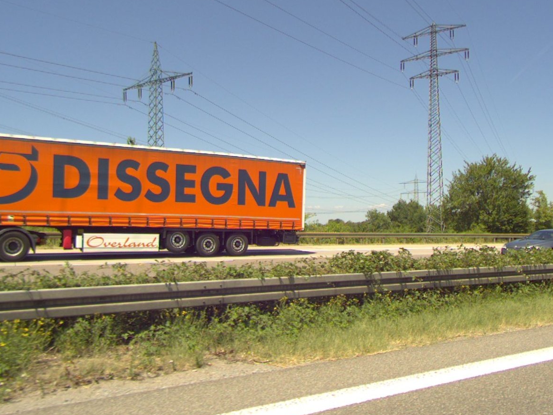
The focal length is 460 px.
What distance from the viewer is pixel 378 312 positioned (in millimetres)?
6931

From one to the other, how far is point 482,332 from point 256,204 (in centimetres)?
1396

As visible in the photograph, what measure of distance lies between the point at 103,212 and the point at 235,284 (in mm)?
11832

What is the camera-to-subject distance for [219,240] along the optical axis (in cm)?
1881

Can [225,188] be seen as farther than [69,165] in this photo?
Yes

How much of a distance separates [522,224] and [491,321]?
42.7 meters

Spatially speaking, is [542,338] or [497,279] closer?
[542,338]

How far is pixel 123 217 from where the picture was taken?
16834 mm

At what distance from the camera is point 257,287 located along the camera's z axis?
20.7 feet

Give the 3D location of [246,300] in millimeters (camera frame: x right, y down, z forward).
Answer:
(-416, 1225, 6320)

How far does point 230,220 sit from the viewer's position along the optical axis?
62.7 feet

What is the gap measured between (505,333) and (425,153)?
7223 cm

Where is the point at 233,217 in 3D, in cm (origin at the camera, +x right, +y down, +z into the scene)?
(-177, 39, 1912)

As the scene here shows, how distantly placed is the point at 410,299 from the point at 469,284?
6.72 ft

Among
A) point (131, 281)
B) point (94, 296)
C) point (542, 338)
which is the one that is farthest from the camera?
point (542, 338)

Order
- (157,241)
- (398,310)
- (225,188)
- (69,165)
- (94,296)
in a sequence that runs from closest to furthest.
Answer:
(94,296), (398,310), (69,165), (157,241), (225,188)

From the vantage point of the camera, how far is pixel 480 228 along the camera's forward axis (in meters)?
42.4

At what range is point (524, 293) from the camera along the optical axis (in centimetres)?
856

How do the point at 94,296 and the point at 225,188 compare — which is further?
the point at 225,188

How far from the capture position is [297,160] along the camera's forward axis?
20.7 metres

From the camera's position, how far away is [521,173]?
4670 cm

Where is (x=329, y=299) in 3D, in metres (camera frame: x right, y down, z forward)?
(0.80, 1.34, 7.03)

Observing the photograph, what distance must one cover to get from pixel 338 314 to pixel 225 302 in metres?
1.58
